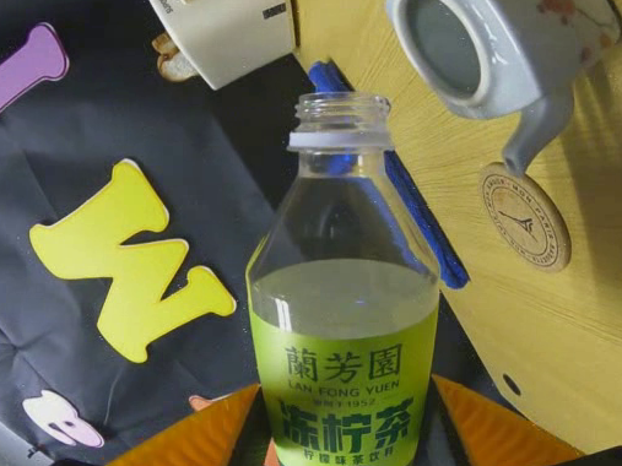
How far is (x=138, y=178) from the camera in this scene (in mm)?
627

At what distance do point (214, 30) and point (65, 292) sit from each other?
2.024ft

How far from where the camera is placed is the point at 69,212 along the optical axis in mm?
628

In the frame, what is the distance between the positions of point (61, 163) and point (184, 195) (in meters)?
0.268

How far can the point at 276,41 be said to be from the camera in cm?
47.0

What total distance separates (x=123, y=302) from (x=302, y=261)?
671 millimetres

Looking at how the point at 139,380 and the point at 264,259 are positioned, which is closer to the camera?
the point at 264,259

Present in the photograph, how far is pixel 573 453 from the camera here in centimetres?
7.1

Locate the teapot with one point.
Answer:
(506, 25)

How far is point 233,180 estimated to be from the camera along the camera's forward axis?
62.9cm

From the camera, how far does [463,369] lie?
72.2cm

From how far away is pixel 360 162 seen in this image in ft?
0.358

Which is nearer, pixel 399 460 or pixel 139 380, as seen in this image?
pixel 399 460

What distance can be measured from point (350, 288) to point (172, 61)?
0.499 m

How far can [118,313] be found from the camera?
2.186 ft

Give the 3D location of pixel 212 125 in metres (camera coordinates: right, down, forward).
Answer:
(-0.167, -0.203, 0.623)

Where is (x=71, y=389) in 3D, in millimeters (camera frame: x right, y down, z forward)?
(-539, 394, 691)
